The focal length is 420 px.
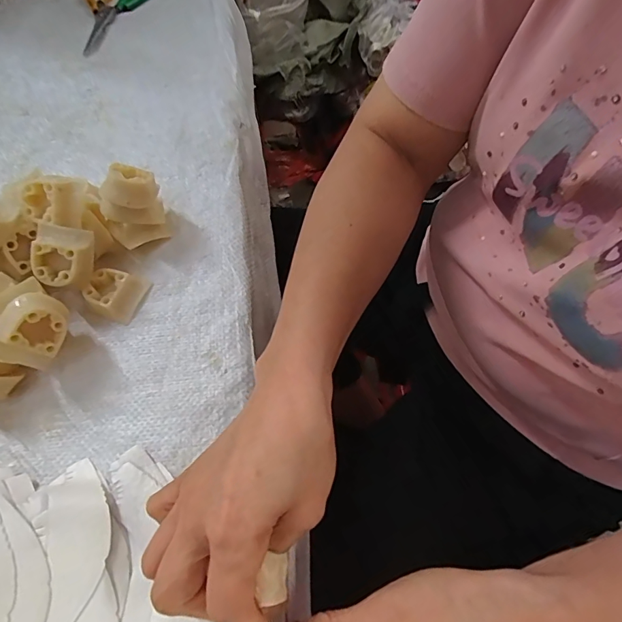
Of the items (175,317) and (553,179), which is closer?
(553,179)

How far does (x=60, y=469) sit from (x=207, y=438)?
94 millimetres

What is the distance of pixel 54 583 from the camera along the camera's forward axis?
218mm

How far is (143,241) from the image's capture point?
1.086 ft

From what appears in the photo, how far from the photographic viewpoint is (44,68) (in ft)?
1.533

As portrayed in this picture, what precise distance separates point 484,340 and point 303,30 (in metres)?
1.168

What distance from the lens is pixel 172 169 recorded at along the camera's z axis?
0.387m

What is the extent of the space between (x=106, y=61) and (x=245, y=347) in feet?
1.322

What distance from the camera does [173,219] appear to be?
35.8 cm

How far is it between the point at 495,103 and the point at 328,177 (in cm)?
10.9

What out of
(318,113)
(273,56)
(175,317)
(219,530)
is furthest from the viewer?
(318,113)

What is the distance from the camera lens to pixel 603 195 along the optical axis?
0.201m

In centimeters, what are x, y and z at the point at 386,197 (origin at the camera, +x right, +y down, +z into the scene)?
(4.9, -7.3, 27.1)

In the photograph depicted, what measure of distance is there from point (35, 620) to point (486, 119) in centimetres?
35.9

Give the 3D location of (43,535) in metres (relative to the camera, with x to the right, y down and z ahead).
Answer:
(-0.146, 0.123, 0.230)

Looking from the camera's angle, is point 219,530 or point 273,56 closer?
point 219,530

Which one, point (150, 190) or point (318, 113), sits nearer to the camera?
point (150, 190)

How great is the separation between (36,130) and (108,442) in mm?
342

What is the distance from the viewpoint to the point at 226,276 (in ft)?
1.073

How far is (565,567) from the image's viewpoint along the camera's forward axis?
217mm

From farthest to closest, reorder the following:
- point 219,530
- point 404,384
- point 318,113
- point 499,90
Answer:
point 318,113
point 404,384
point 499,90
point 219,530

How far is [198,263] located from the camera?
0.335 meters

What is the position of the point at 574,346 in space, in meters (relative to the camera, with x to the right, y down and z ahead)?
(0.141, 0.019, 0.226)
